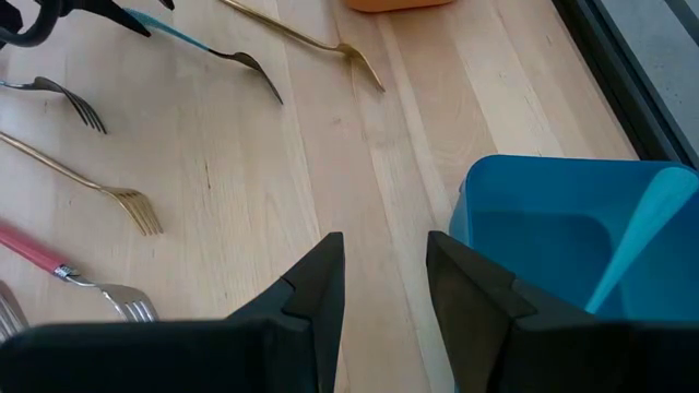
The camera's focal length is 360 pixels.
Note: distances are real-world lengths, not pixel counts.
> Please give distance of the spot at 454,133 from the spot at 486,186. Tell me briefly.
It comes to 0.066 meters.
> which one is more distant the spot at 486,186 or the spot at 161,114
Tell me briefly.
The spot at 161,114.
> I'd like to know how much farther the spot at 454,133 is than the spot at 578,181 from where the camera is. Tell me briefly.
Roughly 0.063 meters farther from the camera.
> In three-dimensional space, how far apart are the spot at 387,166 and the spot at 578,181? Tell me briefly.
Around 0.122 meters, point to point.
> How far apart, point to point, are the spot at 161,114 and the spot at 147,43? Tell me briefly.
That's roughly 0.078 meters.
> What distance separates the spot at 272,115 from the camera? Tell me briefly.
The depth is 0.281 meters.
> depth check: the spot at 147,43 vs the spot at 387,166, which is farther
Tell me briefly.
The spot at 147,43 is more distant.
